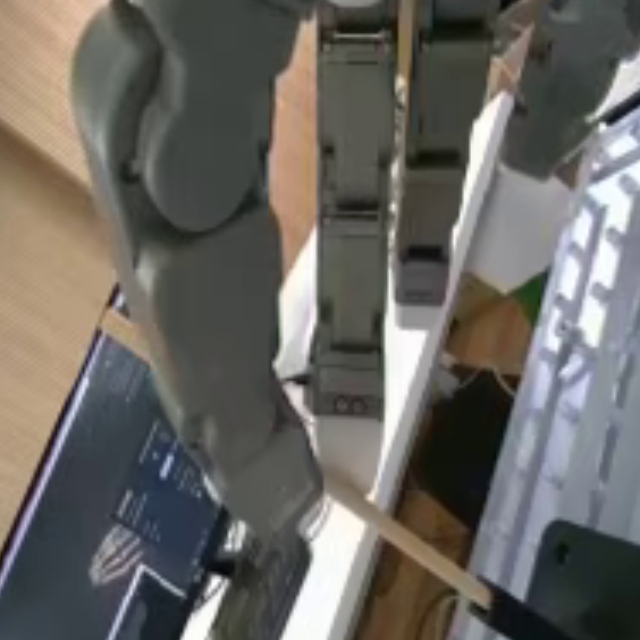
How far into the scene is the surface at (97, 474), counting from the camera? 82.5 centimeters.
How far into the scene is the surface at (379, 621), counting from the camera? 175.8 centimeters.
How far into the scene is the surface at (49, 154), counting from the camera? 226.6 centimeters.
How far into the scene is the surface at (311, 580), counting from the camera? 60.4 centimeters.
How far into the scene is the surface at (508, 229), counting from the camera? 64.4 centimeters.
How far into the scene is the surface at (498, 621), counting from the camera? 15.1 centimeters.
